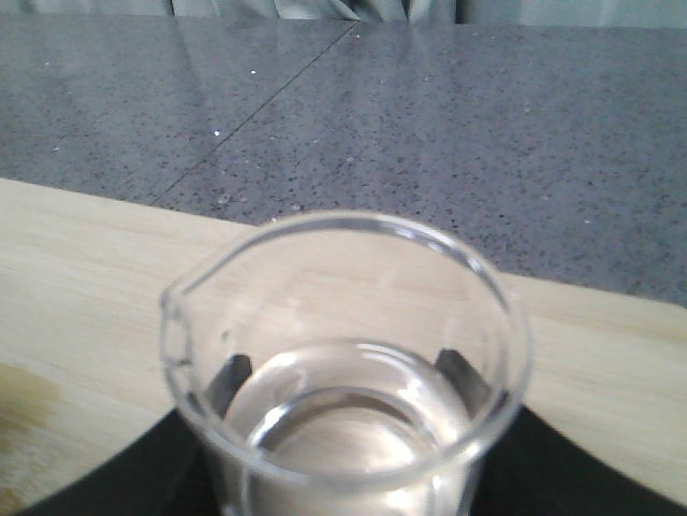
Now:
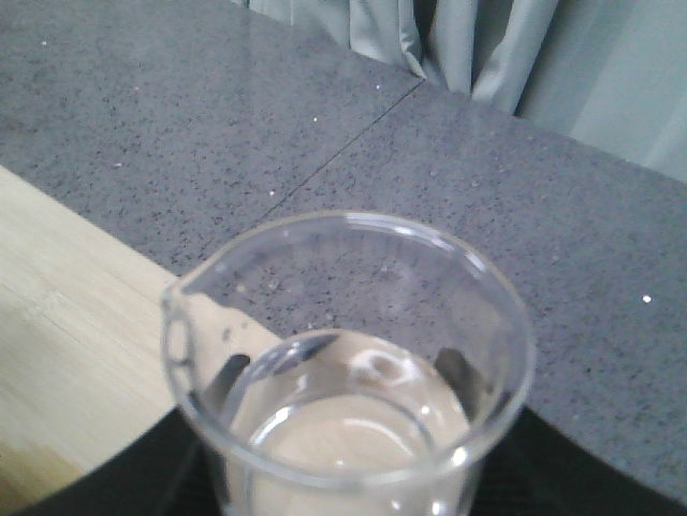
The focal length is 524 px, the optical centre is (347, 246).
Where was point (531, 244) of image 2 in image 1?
[499, 106]
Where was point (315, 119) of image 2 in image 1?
[252, 72]
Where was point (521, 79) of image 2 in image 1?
out of view
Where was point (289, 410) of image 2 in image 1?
moved
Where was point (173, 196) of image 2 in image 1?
[114, 157]
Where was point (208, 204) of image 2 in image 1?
[152, 155]
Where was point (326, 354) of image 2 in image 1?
moved
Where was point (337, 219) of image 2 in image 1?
moved
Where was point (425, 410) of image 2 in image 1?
moved
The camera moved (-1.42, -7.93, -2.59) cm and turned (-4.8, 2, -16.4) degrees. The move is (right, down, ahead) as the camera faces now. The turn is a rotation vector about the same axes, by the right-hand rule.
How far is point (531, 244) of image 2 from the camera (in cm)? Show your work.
Match in image 1: (499, 106)
Lens distortion: small
Without the rotation = (499, 106) rotated by (4.8, -2, 16.4) degrees = (523, 107)
Shift in y = 107 - 244 = -137 px
Pixels from centre = 107 - 246 = -139 px
Depth = (focal length * move down - pixels from centre * move ahead) / shift = (524 * (-7.93) - (-139) * (-2.59)) / (-137) = (-4155.32 - 360.01) / (-137) = -4515.33 / (-137) = 33.0 cm
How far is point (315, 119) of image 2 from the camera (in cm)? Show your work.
Match in image 1: (252, 72)
Lens distortion: small
Without the rotation = (252, 72) rotated by (4.8, -2, 16.4) degrees = (291, -2)
Shift in y = -2 - 119 = -121 px
Pixels from centre = -2 - 246 = -248 px
Depth = (focal length * move down - pixels from centre * move ahead) / shift = (524 * (-7.93) - (-248) * (-2.59)) / (-121) = (-4155.32 - 642.32) / (-121) = -4797.64 / (-121) = 39.6 cm
